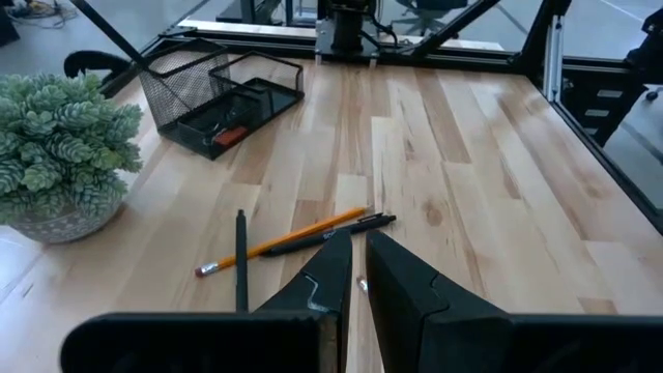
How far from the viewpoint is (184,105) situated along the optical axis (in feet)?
1.486

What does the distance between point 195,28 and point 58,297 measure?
61.0cm

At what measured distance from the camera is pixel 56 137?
10.22 inches

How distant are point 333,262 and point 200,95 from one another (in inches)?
17.58

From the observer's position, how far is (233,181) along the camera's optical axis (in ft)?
1.281

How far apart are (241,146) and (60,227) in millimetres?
211

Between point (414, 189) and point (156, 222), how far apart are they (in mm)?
284

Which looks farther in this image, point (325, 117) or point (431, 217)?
point (325, 117)

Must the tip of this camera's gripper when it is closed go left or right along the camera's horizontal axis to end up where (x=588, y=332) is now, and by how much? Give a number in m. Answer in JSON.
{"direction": "right", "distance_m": 0.017}

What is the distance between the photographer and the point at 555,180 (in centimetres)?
42.5

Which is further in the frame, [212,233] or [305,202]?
[305,202]

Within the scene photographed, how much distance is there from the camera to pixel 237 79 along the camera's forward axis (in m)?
0.574

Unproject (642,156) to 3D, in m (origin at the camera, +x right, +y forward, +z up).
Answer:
(1.903, 2.044, 0.201)

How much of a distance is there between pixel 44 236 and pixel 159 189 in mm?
109

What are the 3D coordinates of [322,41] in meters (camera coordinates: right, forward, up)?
(-0.022, 0.670, 0.295)

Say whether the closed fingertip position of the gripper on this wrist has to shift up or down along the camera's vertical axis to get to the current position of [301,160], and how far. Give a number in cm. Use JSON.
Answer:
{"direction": "up", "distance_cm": 5.7}

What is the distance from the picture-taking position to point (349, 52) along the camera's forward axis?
0.647m

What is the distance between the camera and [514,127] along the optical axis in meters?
0.514

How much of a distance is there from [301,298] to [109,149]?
287 millimetres

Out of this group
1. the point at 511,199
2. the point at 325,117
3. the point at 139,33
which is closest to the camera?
the point at 511,199

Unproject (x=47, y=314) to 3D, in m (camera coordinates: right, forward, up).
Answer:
(-0.228, 0.264, -0.099)

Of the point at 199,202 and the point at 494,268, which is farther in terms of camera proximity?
the point at 199,202

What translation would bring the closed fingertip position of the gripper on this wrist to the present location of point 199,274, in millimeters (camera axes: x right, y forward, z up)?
(-129, 187, -56)

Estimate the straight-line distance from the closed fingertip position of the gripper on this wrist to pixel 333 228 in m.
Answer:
0.239

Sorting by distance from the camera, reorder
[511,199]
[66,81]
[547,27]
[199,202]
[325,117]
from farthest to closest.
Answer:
[547,27] → [325,117] → [511,199] → [199,202] → [66,81]

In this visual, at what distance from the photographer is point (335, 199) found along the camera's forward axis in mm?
378

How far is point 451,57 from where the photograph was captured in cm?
66.6
